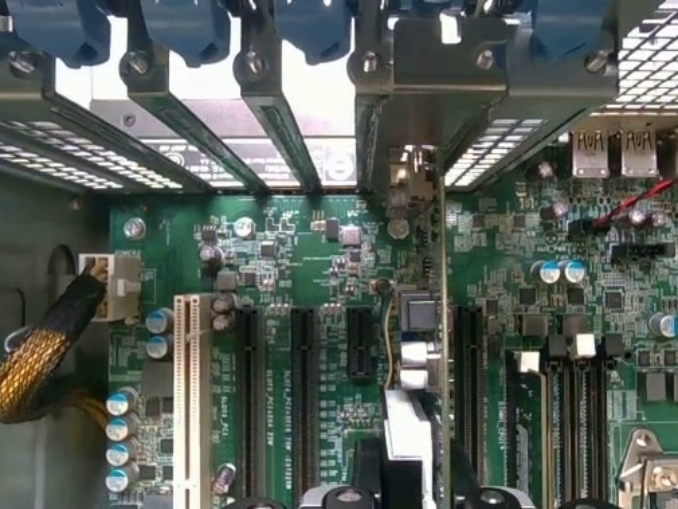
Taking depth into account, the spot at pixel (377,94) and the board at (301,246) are 11.4 centimetres apart.
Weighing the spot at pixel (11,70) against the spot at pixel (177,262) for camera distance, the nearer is the spot at pixel (11,70).
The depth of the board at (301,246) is 20.4 centimetres.
